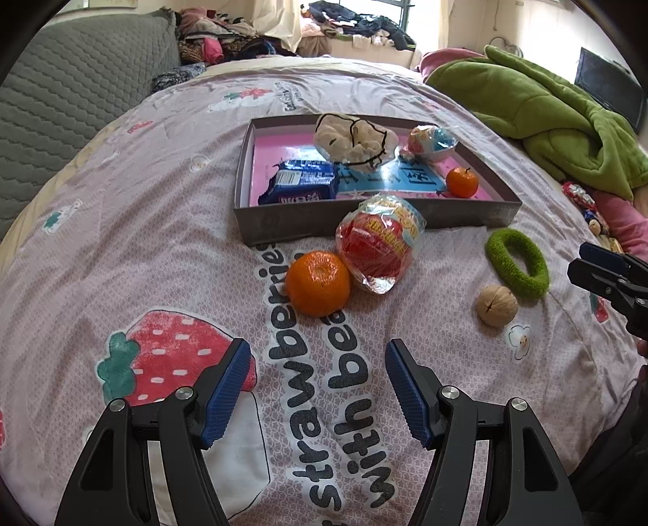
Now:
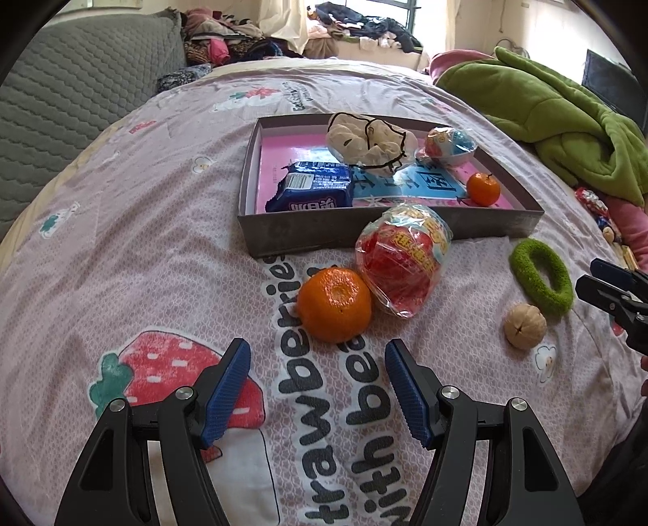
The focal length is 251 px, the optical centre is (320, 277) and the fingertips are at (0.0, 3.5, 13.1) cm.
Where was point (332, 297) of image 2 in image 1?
[314, 275]
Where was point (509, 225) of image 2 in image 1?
[486, 215]
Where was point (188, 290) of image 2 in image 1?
[189, 275]
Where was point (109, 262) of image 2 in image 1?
[115, 254]
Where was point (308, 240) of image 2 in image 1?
[296, 230]
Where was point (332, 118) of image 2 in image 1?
[320, 119]
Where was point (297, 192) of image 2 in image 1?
[286, 187]
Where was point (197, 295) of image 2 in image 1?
[197, 278]
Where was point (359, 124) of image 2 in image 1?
[345, 124]
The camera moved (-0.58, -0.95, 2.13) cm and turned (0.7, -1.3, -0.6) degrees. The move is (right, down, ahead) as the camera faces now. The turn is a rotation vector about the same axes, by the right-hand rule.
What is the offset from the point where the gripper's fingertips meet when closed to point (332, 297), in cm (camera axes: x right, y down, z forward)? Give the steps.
In image 1: (314, 275)
Lens distortion: small
Without the rotation = (314, 275) rotated by (-0.7, 1.3, 0.6) degrees = (320, 278)
Shift in y = 278 − 297 = -19 px
Pixels from centre = 278 − 277 = 1 px
Depth = (focal length × move down − pixels from centre × move ahead) ÷ shift = (251 × (-0.95) − 1 × 2.13) ÷ (-19) = (-238.45 − 2.13) ÷ (-19) = -240.58 ÷ (-19) = 12.7 cm
Right of the camera = (x − centre x) × depth ÷ focal length = (332 − 320) × 12.7 ÷ 251 = 0.6 cm
Down from the camera = (y − centre y) × depth ÷ focal length = (297 − 277) × 12.7 ÷ 251 = 1.0 cm
From the fingertips = (right, down, depth) − fingertips = (0.6, 1.0, 12.7) − (0.0, 3.5, 13.1) = (0.6, -2.5, -0.4) cm
Would closing now pinch that exact spot? no
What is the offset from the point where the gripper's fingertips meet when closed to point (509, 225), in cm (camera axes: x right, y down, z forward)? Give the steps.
In image 1: (486, 215)
Lens distortion: too large to triangulate
Estimated depth ≈ 18.8 cm
Right of the camera ≈ 18.3 cm
Down from the camera ≈ -5.1 cm
From the fingertips = (right, down, depth) − fingertips = (18.3, -5.1, 18.8) − (0.0, 3.5, 13.1) = (18.3, -8.6, 5.7) cm
Would closing now pinch that exact spot? no
